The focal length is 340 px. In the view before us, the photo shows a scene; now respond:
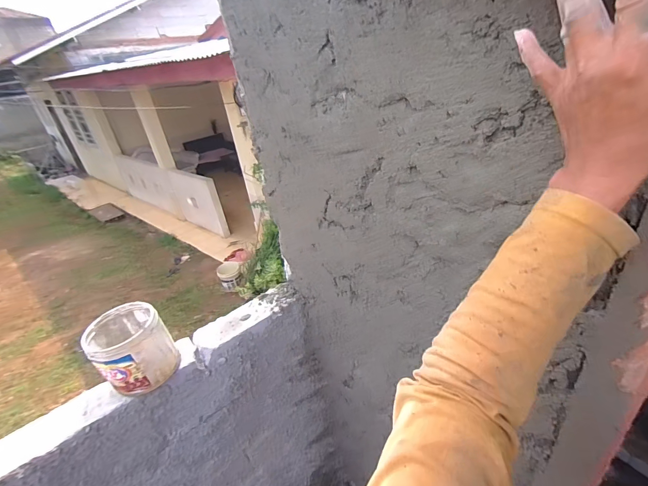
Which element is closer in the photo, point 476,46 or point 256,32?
point 476,46

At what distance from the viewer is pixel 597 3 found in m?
0.209

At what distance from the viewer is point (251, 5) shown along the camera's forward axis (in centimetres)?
60.4

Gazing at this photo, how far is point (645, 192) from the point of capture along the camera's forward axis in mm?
262

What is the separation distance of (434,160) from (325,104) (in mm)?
230

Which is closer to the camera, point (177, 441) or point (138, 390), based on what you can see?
point (138, 390)

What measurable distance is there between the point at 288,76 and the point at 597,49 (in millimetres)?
494

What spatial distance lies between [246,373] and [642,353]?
0.843m

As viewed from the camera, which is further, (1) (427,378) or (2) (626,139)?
(1) (427,378)

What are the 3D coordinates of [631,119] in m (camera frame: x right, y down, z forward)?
(0.194, -0.078, 0.201)

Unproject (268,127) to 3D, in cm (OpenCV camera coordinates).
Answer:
(-11.9, -25.2, 74.0)

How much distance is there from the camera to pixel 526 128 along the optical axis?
0.318 m

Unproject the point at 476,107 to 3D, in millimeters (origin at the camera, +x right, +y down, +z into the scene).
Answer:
(164, -144, 349)

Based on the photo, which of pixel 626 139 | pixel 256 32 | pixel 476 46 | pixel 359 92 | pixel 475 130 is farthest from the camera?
pixel 256 32

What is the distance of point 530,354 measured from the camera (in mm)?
256

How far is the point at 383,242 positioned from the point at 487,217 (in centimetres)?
20.2

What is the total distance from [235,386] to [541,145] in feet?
2.922

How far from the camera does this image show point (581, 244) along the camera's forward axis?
0.231m

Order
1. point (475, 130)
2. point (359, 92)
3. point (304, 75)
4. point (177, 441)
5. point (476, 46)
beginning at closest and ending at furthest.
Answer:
point (476, 46) < point (475, 130) < point (359, 92) < point (304, 75) < point (177, 441)

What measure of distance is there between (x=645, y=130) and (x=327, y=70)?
0.421 meters

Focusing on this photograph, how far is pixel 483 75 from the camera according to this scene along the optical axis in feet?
1.082

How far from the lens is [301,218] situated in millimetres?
780

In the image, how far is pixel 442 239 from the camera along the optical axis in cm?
46.5
